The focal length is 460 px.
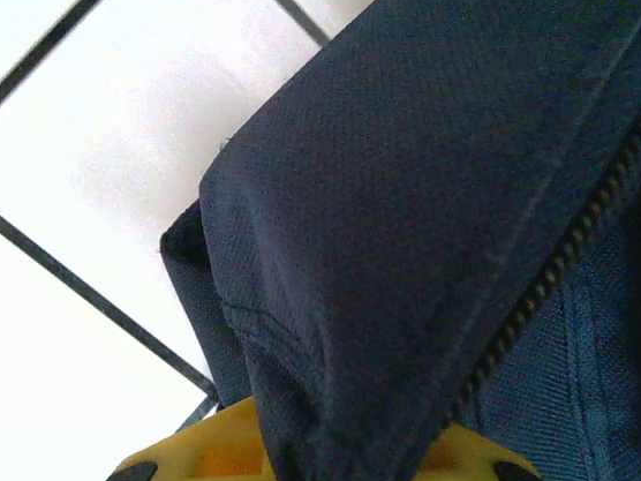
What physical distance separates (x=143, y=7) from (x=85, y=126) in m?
0.036

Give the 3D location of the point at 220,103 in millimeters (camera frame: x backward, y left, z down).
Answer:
(-130, 29, -39)

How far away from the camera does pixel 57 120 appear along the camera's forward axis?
12.1 centimetres

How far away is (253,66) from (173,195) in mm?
44

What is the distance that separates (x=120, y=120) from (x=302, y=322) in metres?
0.092

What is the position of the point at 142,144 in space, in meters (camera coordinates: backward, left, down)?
(-0.127, 0.050, -0.027)

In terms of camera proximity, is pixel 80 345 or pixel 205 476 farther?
pixel 80 345

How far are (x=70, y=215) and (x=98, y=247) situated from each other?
11mm

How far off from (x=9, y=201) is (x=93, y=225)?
2.2 centimetres

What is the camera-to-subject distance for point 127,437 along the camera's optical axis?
0.438ft

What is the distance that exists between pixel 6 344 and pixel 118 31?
0.092 metres

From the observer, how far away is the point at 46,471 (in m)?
0.129

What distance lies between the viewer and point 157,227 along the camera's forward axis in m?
0.130

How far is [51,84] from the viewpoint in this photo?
12.0 centimetres

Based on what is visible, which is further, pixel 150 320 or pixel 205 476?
pixel 150 320

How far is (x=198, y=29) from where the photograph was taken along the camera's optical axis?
0.417 ft

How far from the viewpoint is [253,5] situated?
0.130m

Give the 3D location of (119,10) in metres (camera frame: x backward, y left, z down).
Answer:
(-0.122, 0.055, -0.062)

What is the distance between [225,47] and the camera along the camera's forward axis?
129mm

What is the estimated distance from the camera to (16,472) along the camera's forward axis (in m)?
0.127

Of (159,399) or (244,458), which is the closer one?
(244,458)
